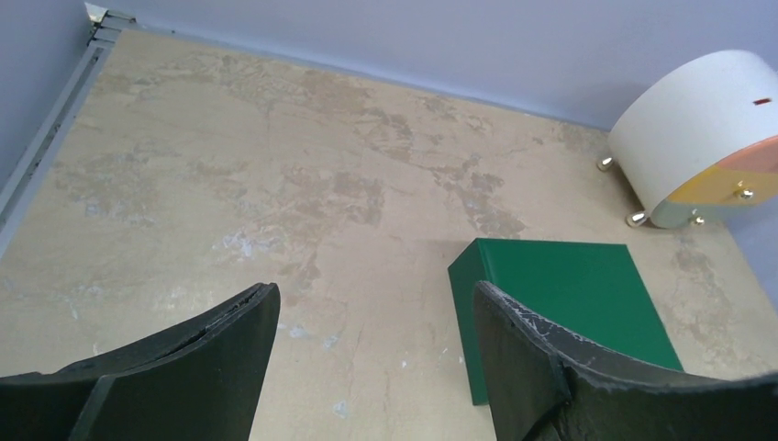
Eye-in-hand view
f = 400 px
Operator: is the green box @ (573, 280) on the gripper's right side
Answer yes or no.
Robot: Yes
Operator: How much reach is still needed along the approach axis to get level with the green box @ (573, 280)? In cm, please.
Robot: 18.2 cm
